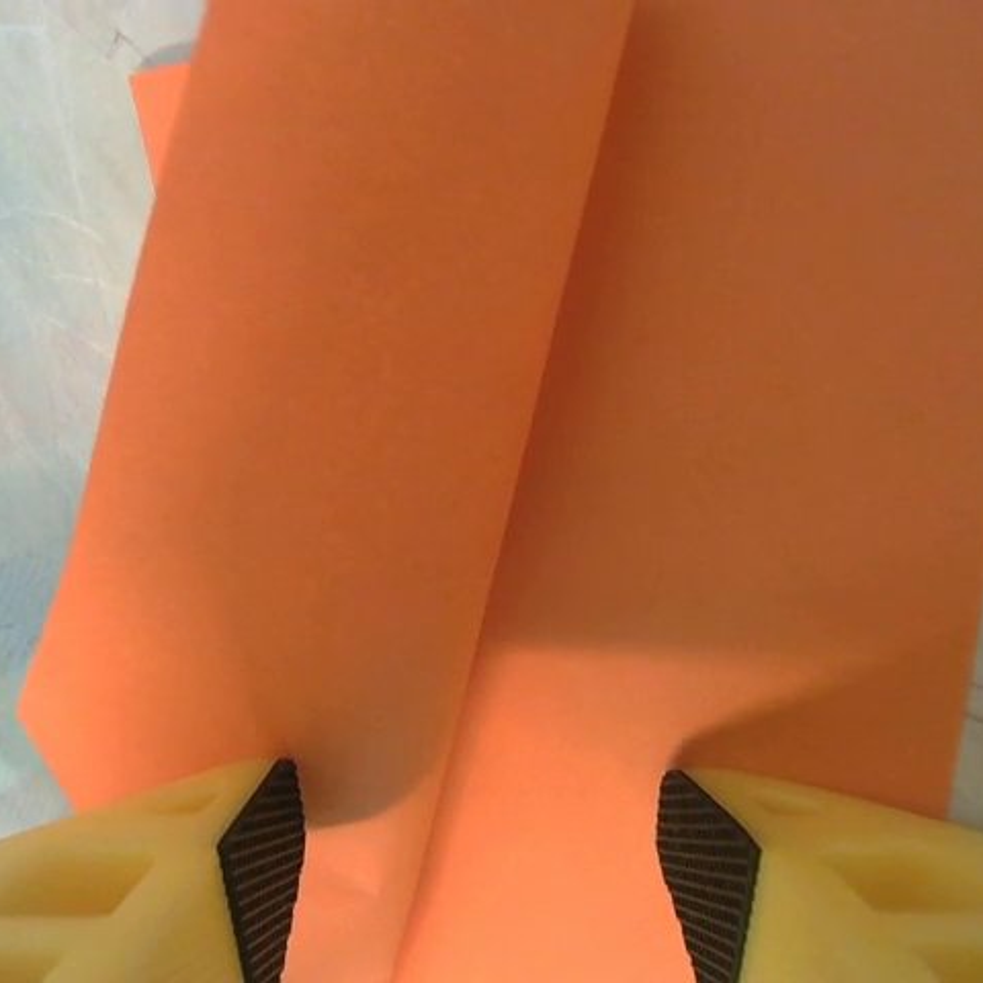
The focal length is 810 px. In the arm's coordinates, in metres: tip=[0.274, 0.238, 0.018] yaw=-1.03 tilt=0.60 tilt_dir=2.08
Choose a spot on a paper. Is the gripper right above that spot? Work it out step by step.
Paper: at (609, 369)
Spot straight below the gripper: (503, 780)
Offset right in the image ≈ 0.008 m
Offset up in the image ≈ 0.050 m
Image right, in the arm's axes = (cos(yaw), sin(yaw)) = (cos(-1.03), sin(-1.03)) = (0.515, -0.857)
Image up, in the arm's axes = (-sin(yaw), cos(yaw)) = (0.857, 0.515)
Move = offset right * image right + offset up * image up = 0.008 * (0.515, -0.857) + 0.050 * (0.857, 0.515) = (0.047, 0.019) m
Target = tip + move = (0.274, 0.238) + (0.047, 0.019) = (0.321, 0.257) m
Distance to move = sqrt(0.047^2 + 0.019^2) = 0.051 m
Lined up (within 0.02 m)? 0.051 >= 0.02, so no
